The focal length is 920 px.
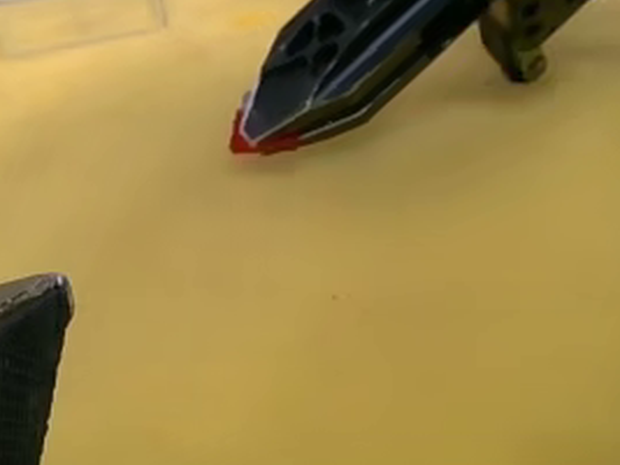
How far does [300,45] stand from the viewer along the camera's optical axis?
0.860 ft

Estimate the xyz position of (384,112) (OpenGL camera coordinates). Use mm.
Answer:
(22, 36, -279)

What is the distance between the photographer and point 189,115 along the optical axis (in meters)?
0.29

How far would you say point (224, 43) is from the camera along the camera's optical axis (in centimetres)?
33.3

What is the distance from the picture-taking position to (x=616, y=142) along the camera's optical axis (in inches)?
10.28

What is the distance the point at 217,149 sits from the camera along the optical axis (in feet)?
0.89

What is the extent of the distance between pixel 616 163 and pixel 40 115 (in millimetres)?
179

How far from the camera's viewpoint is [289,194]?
249 millimetres

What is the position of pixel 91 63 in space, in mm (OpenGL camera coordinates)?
(-78, 60, -330)

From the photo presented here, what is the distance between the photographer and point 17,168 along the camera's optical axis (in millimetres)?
274

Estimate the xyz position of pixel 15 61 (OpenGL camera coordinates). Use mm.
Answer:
(-108, 63, -337)

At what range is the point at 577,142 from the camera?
0.858ft

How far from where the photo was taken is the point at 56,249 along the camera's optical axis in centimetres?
24.1
